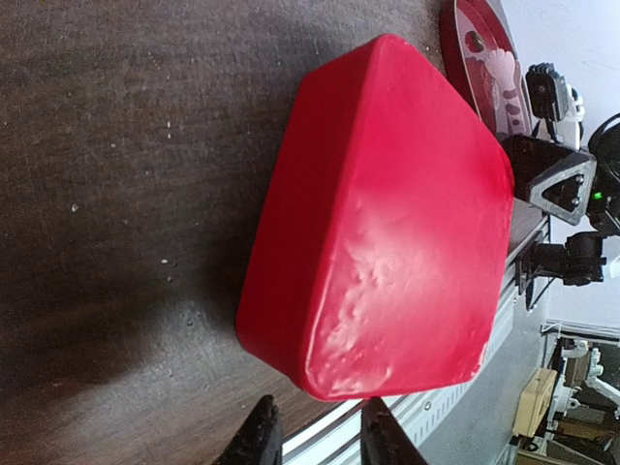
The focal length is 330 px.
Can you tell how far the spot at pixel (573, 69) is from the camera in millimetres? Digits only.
491

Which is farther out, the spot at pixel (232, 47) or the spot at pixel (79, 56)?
spot at pixel (232, 47)

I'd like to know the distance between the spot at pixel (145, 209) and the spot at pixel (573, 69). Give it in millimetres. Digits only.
813

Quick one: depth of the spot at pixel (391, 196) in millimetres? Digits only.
140

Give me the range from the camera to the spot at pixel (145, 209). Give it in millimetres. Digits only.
133

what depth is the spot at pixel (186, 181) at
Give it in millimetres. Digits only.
145

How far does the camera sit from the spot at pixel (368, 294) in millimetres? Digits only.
134

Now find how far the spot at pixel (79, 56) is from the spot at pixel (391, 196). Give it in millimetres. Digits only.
159

